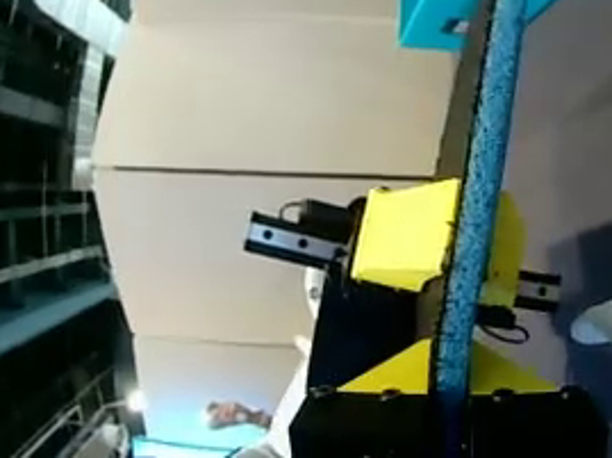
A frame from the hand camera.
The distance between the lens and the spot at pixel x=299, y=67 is 1.7 meters.
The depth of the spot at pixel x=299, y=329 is 2.0 meters.
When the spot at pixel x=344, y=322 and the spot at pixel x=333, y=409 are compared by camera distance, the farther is the spot at pixel x=344, y=322.
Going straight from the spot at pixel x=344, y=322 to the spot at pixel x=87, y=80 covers 6.8 meters.
